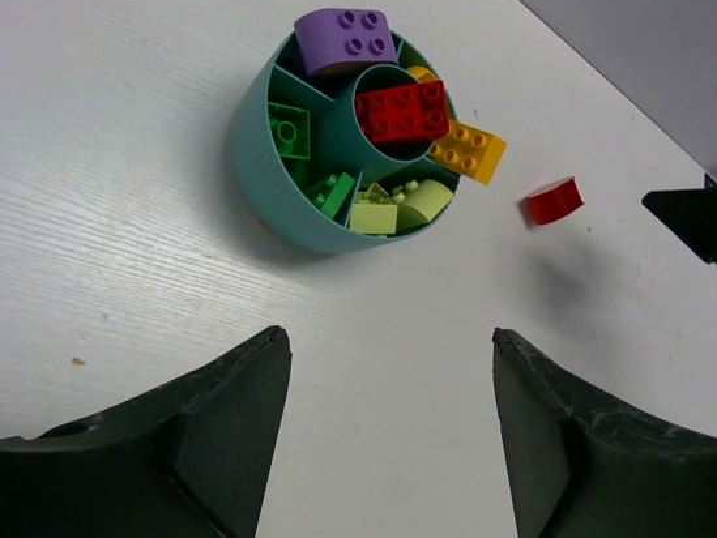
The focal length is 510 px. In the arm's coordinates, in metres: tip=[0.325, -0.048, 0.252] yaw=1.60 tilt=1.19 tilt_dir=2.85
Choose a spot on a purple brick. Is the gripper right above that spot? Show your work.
Purple brick: at (341, 41)
Where the gripper would land: (180, 362)
Error right in the picture ≈ 0.041 m
Error up in the picture ≈ 0.181 m
Picture right, in the arm's axes = (cos(yaw), sin(yaw)) = (cos(1.60), sin(1.60)) = (-0.029, 1.000)
Picture up, in the arm's axes = (-sin(yaw), cos(yaw)) = (-1.000, -0.029)
Move = error right * picture right + error up * picture up = 0.041 * (-0.029, 1.000) + 0.181 * (-1.000, -0.029) = (-0.182, 0.036) m
New position = tip + move = (0.325, -0.048) + (-0.182, 0.036) = (0.143, -0.012) m
Length of the move = sqrt((-0.182)^2 + 0.036^2) = 0.186 m
Lined up (within 0.02 m)? 0.186 >= 0.02, so no
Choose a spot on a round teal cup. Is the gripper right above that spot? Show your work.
Round teal cup: at (341, 149)
Where the gripper would land: (180, 362)
Error right in the picture ≈ 0.059 m
Error up in the picture ≈ 0.129 m
Picture right, in the arm's axes = (cos(yaw), sin(yaw)) = (cos(1.60), sin(1.60)) = (-0.029, 1.000)
Picture up, in the arm's axes = (-sin(yaw), cos(yaw)) = (-1.000, -0.029)
Move = error right * picture right + error up * picture up = 0.059 * (-0.029, 1.000) + 0.129 * (-1.000, -0.029) = (-0.131, 0.055) m
New position = tip + move = (0.325, -0.048) + (-0.131, 0.055) = (0.194, 0.007) m
Length of the move = sqrt((-0.131)^2 + 0.055^2) = 0.142 m
Lined up (within 0.02 m)? 0.142 >= 0.02, so no
